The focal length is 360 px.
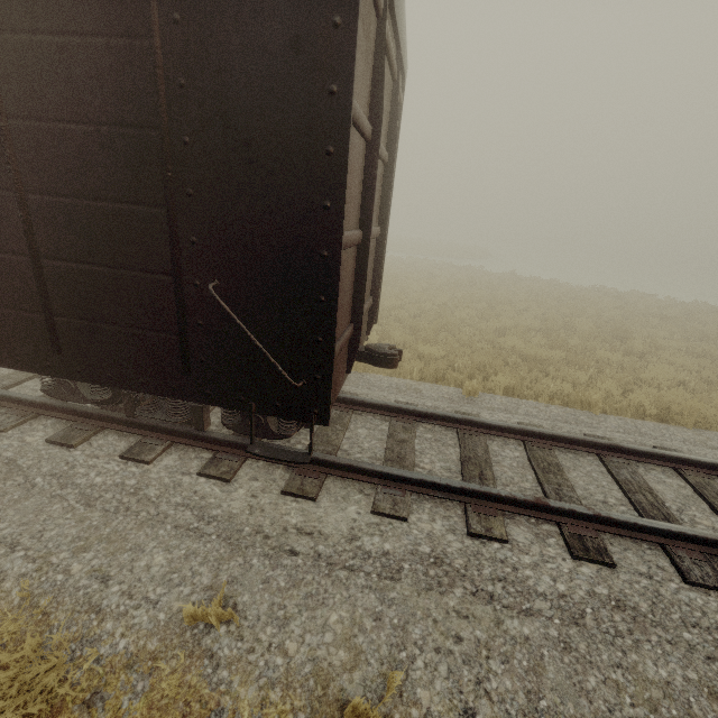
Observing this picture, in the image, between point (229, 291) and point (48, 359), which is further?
point (48, 359)

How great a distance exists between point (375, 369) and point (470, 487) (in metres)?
4.38

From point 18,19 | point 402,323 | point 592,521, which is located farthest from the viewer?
point 402,323

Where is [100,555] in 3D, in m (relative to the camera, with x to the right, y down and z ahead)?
(-2.32, 1.76, 3.22)

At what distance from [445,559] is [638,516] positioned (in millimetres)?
2477

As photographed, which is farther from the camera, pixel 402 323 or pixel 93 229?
pixel 402 323

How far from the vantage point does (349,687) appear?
2529 mm

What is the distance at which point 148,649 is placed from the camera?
2658 mm

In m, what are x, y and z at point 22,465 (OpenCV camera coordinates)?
(-3.75, 1.18, 4.01)

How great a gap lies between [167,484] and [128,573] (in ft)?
3.12

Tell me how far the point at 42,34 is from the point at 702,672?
6.72 m

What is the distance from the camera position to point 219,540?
3.48m

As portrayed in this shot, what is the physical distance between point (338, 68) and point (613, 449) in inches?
222

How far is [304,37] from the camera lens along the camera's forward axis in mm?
2191

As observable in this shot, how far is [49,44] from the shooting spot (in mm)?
2455

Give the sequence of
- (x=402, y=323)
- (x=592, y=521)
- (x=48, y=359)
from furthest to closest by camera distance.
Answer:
(x=402, y=323)
(x=592, y=521)
(x=48, y=359)

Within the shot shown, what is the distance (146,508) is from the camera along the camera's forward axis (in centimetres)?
368

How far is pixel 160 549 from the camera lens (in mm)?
3334

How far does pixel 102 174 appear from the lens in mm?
2719

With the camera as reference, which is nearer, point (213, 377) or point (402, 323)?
point (213, 377)

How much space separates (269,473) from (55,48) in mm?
4000
